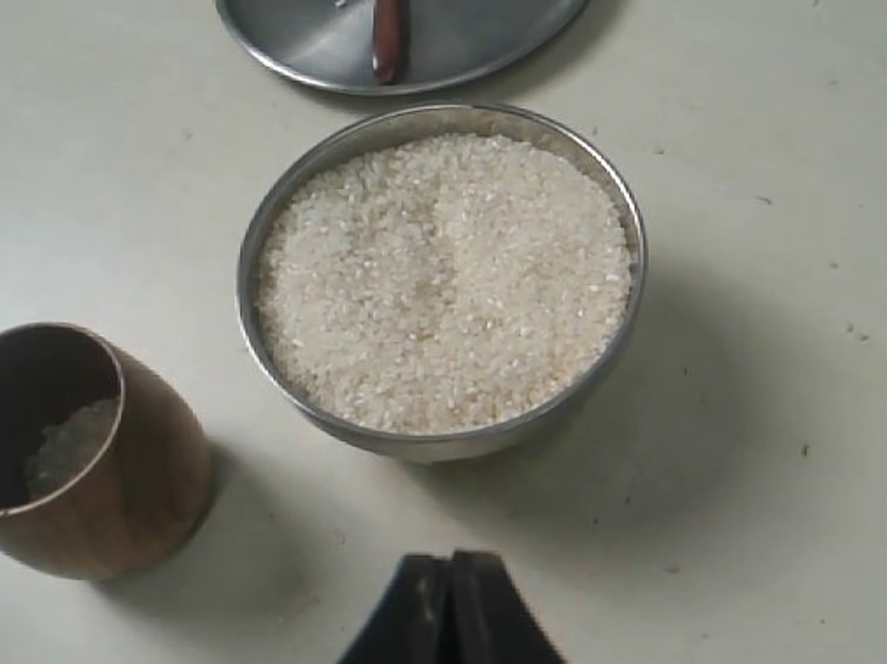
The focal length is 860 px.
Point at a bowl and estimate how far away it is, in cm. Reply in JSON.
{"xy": [421, 121], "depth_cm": 32.4}
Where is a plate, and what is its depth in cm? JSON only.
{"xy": [316, 42], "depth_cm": 42.4}
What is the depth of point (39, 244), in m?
0.396
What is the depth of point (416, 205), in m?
0.321
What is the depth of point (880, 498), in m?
0.299
